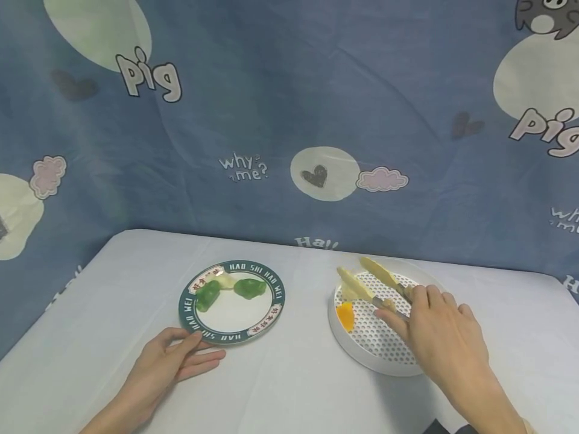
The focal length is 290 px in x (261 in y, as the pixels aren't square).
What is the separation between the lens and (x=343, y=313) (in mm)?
515

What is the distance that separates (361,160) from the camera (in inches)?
19.19

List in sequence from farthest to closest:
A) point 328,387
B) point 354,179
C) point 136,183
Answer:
point 136,183
point 354,179
point 328,387

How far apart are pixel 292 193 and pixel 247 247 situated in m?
0.183

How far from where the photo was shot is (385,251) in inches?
25.38

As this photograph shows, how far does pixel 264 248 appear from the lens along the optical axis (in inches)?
26.24

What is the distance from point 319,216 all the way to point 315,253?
0.108m

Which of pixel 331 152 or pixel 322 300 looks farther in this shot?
pixel 322 300

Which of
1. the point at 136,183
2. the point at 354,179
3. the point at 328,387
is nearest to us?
the point at 328,387

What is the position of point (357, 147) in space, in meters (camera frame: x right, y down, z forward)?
(0.112, -0.128, 0.472)

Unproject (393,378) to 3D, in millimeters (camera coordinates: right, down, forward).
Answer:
(165, 286, 449)

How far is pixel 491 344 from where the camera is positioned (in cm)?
48.8

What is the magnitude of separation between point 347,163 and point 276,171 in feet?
0.432

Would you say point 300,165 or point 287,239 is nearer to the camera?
point 300,165

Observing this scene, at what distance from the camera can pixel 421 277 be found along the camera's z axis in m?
0.562

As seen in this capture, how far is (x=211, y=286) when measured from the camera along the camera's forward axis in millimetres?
541

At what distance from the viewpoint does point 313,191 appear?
0.553 m

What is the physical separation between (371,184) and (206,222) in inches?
14.89

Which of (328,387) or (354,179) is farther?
(354,179)

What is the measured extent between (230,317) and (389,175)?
0.388 meters

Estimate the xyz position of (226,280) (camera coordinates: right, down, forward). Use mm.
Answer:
(-115, 129, 555)

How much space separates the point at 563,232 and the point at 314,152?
48.7 cm

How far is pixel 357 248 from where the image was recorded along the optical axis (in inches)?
26.07
